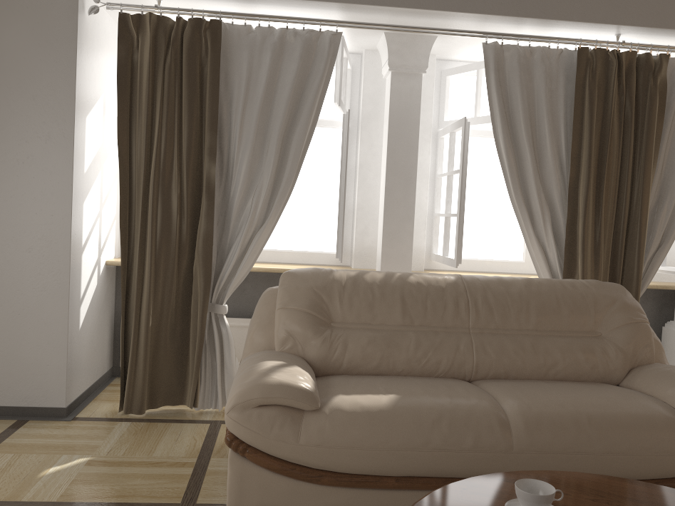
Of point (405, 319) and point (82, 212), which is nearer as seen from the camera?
point (405, 319)

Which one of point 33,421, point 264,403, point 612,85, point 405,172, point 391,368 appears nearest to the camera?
point 264,403

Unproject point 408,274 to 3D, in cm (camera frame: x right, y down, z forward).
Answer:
(35, 11, 309)

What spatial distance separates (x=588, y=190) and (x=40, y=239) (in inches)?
119

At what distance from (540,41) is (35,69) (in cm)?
278

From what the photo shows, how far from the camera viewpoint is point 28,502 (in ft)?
8.04

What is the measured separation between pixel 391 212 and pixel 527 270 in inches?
49.4

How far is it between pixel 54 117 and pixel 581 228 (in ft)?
9.65

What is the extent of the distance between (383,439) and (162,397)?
1.77 m

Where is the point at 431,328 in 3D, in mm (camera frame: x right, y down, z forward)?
(432, 348, 2902)

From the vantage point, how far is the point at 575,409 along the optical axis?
2431 mm

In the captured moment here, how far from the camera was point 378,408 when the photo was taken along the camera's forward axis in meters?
2.35

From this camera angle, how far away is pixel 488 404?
95.7 inches

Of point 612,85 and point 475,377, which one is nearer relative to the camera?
point 475,377

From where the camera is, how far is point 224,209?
11.9 ft

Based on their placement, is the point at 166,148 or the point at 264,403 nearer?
the point at 264,403

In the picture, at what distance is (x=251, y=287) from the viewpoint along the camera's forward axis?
434 cm

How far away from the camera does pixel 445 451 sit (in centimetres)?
231

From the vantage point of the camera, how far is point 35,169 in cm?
331

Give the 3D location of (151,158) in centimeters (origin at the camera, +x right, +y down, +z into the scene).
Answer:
(-103, -52, 349)

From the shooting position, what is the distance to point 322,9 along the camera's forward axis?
350cm

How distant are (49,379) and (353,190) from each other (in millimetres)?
2261

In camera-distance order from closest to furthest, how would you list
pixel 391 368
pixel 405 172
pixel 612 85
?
pixel 391 368 < pixel 612 85 < pixel 405 172
